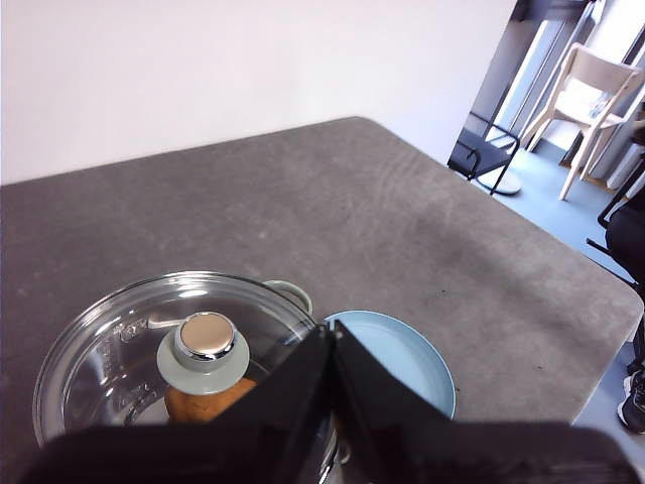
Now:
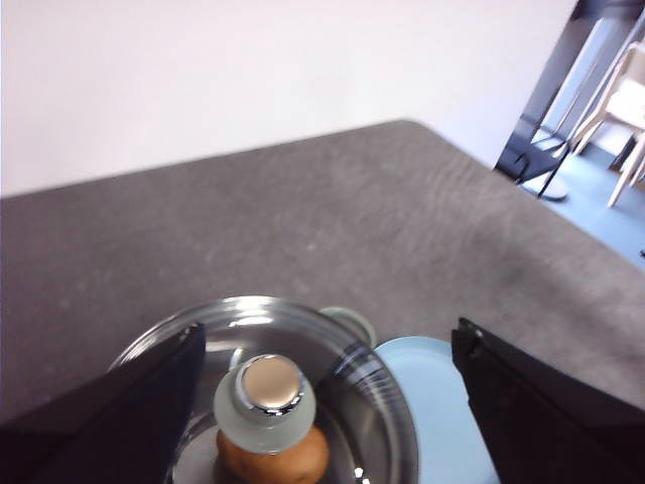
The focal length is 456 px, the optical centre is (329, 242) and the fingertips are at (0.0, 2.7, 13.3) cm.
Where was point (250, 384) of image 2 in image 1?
[188, 335]
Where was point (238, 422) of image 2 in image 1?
[179, 372]
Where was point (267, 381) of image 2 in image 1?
[203, 332]
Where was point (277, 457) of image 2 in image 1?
[215, 397]
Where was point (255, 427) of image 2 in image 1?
[194, 373]
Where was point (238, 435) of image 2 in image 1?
[180, 381]
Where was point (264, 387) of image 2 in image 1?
[201, 337]
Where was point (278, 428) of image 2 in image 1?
[215, 373]
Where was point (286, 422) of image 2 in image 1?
[221, 368]
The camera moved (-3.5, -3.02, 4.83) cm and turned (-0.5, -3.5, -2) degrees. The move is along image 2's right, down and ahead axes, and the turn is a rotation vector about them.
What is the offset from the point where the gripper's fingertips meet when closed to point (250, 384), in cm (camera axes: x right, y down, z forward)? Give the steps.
Match in image 1: (188, 335)
Lens distortion: small
Without the rotation = (188, 335) rotated by (0.5, 3.5, 2) degrees = (215, 325)
Parallax in y = 325 − 384 = -59 px
Pixels from centre = 325 − 242 = 83 px
Depth = (focal length × move down − pixels from centre × move ahead) / parallax = (456 × (-3.02) − 83 × 4.83) / (-59) = (-1377.12 − 400.89) / (-59) = -1778.01 / (-59) = 30.1 cm
Right of the camera = (x − centre x) × depth / focal length = (250 − 329) × 30.1 / 456 = -5.2 cm
Down from the camera = (y − centre y) × depth / focal length = (384 − 242) × 30.1 / 456 = 9.4 cm
Offset = (right, down, depth) − fingertips = (-5.2, 9.4, 30.1) − (0.0, 2.7, 13.3) = (-5.2, 6.7, 16.8) cm
Between the fingers? no
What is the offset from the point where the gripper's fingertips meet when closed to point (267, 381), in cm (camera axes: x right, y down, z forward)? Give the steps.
Match in image 1: (203, 332)
Lens distortion: small
Without the rotation = (203, 332) rotated by (0.5, 3.5, 2) degrees = (230, 323)
Parallax in y = 323 − 381 = -58 px
Pixels from centre = 323 − 242 = 81 px
Depth = (focal length × move down − pixels from centre × move ahead) / parallax = (456 × (-3.02) − 81 × 4.83) / (-58) = (-1377.12 − 391.23) / (-58) = -1768.35 / (-58) = 30.5 cm
Right of the camera = (x − centre x) × depth / focal length = (267 − 329) × 30.5 / 456 = -4.1 cm
Down from the camera = (y − centre y) × depth / focal length = (381 − 242) × 30.5 / 456 = 9.3 cm
Offset = (right, down, depth) − fingertips = (-4.1, 9.3, 30.5) − (0.0, 2.7, 13.3) = (-4.1, 6.6, 17.2) cm
Between the fingers? no
